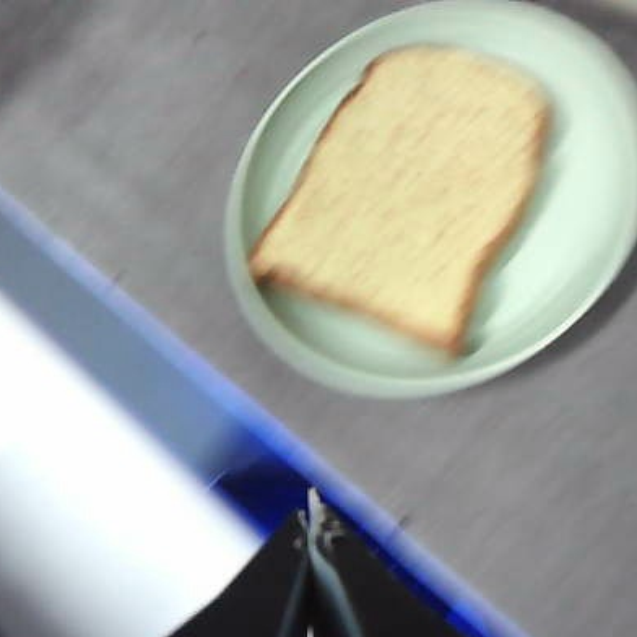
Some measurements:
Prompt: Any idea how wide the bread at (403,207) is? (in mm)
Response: The true width of the bread at (403,207) is 111 mm.

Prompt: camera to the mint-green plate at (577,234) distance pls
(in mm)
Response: Looking through the camera, the mint-green plate at (577,234) is about 343 mm away.

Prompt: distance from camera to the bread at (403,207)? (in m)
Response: The bread at (403,207) lies at roughly 0.357 m from the camera.

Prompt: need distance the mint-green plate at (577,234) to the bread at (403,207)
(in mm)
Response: A string stretched from the mint-green plate at (577,234) to the bread at (403,207) would measure 82 mm.

